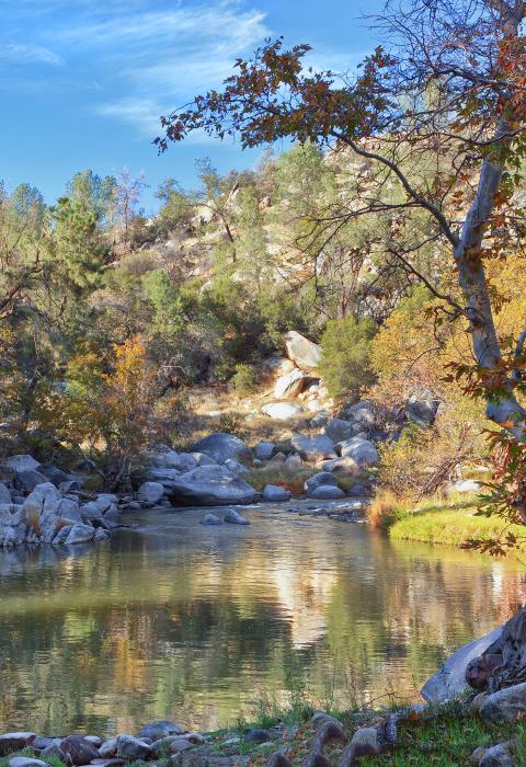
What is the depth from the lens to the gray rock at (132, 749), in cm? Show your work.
Opposite edges: (115, 743), (151, 754)
True size across the view ≈ 33.2 cm
Size in the image = √((151 − 115)² + (754 − 743)²) = 38 px
Focal length ≈ 880 px
Distance from the camera = focal length × true size / size in the image = 880 × 33.2 / 38 = 768.8 cm
